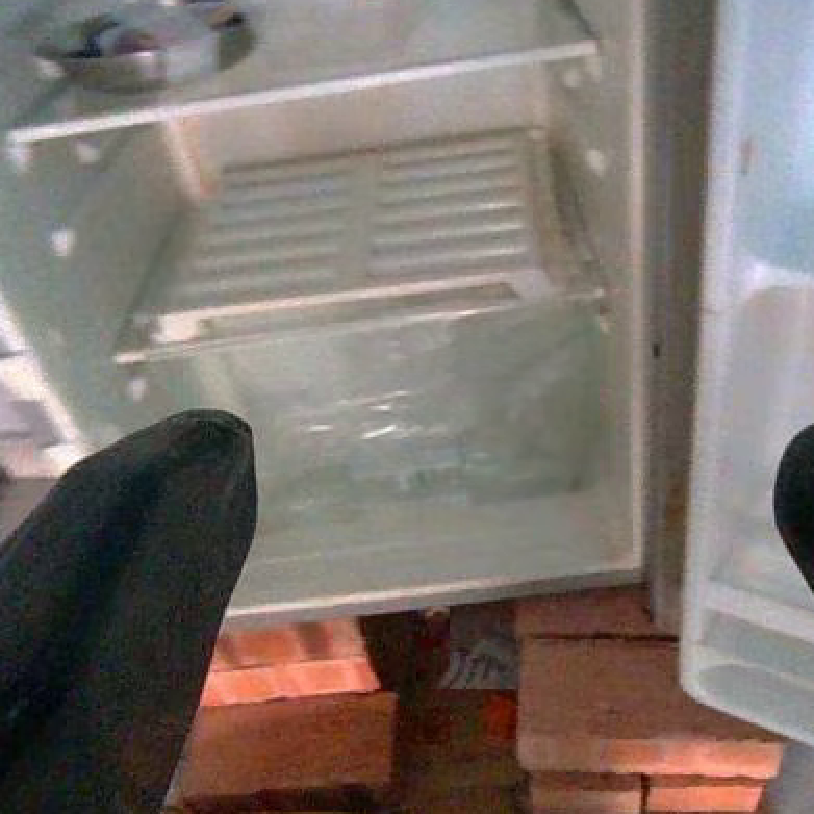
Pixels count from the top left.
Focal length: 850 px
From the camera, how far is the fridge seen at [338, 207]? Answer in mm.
The fridge seen at [338, 207] sits about 685 millimetres away.
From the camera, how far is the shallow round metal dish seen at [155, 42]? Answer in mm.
The shallow round metal dish seen at [155, 42] sits about 493 millimetres away.
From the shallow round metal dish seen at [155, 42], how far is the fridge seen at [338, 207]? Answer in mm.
I'd say 213 millimetres.
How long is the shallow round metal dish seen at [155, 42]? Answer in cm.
close to 11.7 centimetres
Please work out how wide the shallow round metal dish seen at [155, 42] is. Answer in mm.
Best guess: 49 millimetres.
